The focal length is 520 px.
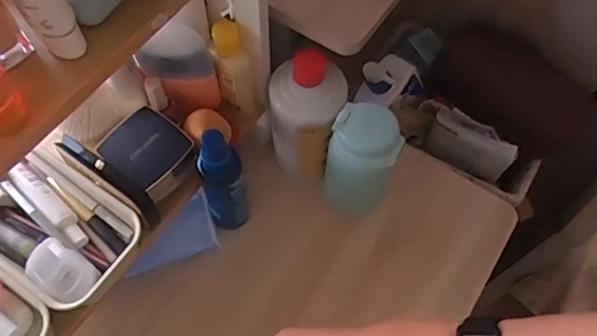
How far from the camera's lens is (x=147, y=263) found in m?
0.561

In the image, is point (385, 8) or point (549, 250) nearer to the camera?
point (385, 8)

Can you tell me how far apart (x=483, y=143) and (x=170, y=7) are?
45.3 centimetres

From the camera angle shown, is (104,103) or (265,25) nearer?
(265,25)

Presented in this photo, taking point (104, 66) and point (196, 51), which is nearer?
point (104, 66)

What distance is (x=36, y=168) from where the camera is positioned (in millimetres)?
496

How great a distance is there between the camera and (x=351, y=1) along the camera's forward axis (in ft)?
1.587

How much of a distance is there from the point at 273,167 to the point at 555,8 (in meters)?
0.470

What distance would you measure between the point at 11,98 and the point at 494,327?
32.1 cm

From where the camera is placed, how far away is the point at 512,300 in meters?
1.156

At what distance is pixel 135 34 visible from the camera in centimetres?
32.1

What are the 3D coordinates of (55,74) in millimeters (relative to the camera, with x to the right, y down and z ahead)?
(-142, -54, 303)

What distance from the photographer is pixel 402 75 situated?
0.685 meters

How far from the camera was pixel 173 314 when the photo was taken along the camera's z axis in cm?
55.2

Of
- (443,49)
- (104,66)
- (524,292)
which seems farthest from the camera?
(524,292)

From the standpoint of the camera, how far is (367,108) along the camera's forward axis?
486 mm

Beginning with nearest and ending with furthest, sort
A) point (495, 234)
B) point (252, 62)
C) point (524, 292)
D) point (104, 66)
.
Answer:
point (104, 66) → point (252, 62) → point (495, 234) → point (524, 292)

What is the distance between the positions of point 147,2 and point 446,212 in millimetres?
427

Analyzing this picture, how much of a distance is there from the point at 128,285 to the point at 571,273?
0.820m

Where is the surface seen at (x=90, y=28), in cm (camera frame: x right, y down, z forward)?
(-12.6, -8.5, 31.6)

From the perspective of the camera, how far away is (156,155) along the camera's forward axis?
1.563ft

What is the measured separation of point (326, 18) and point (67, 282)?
1.055ft

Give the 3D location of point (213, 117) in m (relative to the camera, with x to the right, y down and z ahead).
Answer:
(-0.084, -0.050, 0.518)
